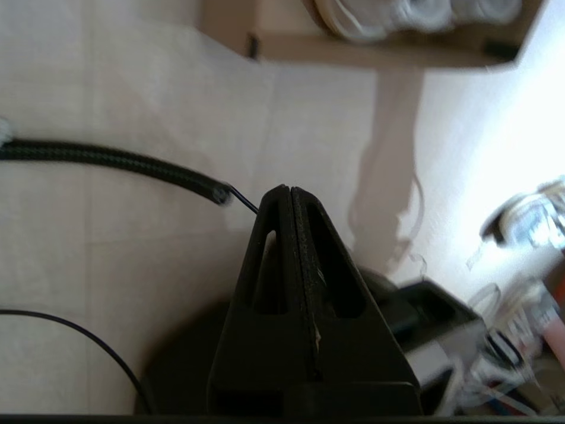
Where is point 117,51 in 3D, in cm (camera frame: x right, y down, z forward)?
(-14.7, -14.3, 33.2)

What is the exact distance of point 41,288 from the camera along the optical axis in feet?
1.345

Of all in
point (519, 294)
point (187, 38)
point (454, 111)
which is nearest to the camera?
point (187, 38)

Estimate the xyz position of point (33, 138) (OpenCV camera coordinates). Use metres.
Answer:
(-0.226, -0.066, 0.331)

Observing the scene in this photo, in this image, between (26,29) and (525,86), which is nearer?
(26,29)

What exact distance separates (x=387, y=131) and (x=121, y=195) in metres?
0.374

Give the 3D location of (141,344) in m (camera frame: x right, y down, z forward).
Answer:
(-0.204, 0.190, 0.536)

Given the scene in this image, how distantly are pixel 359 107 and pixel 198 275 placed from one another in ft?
1.021

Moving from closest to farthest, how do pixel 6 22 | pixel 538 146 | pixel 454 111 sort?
pixel 6 22, pixel 454 111, pixel 538 146

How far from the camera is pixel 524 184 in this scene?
34.31 inches

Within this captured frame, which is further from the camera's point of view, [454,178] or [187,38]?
[454,178]

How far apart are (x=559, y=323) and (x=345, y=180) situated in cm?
108.8

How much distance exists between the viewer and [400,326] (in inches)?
16.49

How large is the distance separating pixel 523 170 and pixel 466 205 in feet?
0.522

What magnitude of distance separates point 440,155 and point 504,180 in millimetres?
250

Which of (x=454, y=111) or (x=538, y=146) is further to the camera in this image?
(x=538, y=146)

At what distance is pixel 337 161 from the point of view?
1.782ft

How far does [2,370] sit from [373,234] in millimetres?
576

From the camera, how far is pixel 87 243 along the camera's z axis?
1.347 feet

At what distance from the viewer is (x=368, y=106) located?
1.701ft

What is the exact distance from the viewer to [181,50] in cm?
36.0

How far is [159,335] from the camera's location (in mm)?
545

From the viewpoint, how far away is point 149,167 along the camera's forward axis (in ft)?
1.206
